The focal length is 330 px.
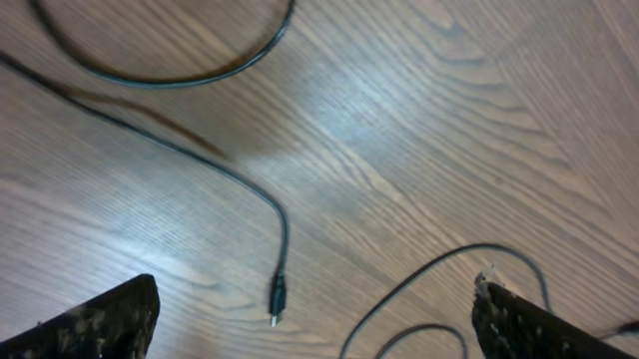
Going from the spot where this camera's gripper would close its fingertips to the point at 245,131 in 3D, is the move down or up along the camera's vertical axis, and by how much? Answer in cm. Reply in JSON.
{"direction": "up", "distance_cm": 7.0}

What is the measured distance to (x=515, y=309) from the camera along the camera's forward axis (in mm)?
76

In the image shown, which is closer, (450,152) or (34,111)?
(34,111)

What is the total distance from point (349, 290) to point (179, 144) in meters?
0.200

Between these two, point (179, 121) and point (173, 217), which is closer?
point (179, 121)

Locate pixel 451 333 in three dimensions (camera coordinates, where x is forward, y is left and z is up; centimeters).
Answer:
(35.4, -14.4, -16.9)

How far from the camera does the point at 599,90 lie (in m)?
0.284

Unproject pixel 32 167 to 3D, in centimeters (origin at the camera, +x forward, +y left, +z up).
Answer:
(22.5, 20.2, 0.9)

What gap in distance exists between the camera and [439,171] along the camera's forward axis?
282mm

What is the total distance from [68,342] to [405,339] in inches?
13.55

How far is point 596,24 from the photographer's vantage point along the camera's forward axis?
26.3cm

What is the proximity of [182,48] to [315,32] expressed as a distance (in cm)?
9.1

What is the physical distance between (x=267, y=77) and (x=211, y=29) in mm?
47

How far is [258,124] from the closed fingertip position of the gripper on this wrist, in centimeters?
17.1

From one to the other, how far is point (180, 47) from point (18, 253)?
0.655ft

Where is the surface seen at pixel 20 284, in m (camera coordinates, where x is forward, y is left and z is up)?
(0.252, 0.235, -0.082)

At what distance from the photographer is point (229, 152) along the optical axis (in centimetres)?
24.5

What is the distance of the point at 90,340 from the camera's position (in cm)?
6.8

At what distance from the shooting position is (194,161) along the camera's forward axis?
24.3 centimetres

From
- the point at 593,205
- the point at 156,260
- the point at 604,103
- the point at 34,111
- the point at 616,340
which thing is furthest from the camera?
the point at 616,340

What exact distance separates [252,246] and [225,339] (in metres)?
0.102

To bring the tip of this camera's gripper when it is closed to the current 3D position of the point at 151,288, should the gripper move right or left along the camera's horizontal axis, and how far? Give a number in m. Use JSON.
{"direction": "left", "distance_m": 0.047}

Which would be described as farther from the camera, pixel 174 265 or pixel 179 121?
pixel 174 265

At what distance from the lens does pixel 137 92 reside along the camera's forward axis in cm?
22.1

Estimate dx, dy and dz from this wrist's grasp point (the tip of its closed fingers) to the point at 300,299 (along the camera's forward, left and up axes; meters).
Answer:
(0.207, 0.018, -0.078)

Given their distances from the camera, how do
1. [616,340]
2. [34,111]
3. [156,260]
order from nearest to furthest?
[34,111], [156,260], [616,340]

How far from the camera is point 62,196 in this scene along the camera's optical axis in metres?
0.235
